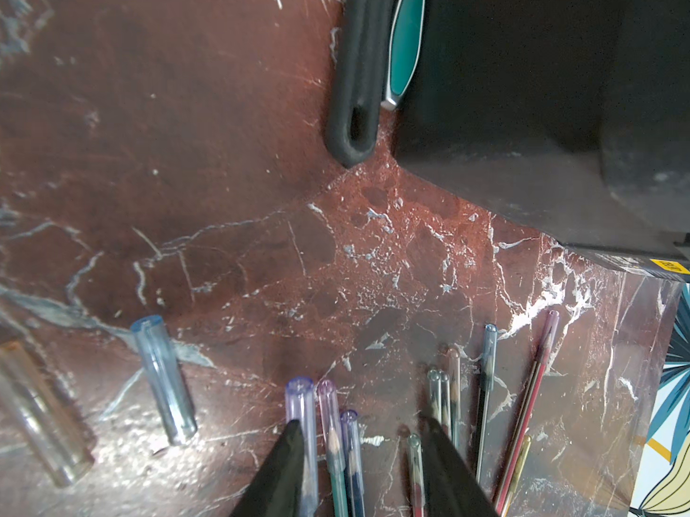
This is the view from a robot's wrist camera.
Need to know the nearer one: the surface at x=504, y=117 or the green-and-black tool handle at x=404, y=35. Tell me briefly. It looks like the surface at x=504, y=117 is nearer.
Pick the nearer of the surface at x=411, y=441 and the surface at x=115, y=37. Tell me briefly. The surface at x=115, y=37, I think.
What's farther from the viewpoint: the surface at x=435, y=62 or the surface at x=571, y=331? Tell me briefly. The surface at x=571, y=331.
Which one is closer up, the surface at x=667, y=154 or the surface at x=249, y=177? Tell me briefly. That's the surface at x=667, y=154.
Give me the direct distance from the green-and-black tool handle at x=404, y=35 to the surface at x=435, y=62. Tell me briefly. 20 millimetres or so.
